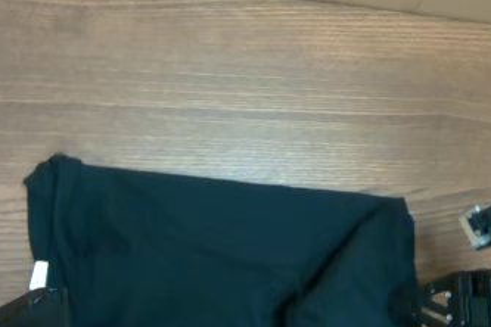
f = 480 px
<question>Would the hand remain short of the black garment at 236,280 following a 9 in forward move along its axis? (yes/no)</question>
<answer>yes</answer>
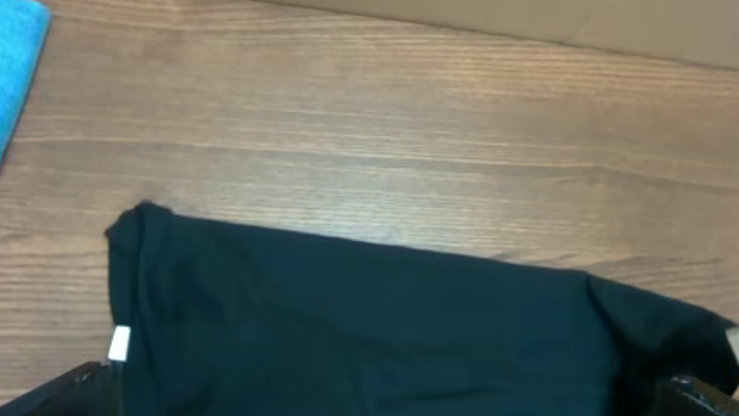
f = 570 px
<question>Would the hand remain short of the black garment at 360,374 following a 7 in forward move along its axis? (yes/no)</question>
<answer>yes</answer>
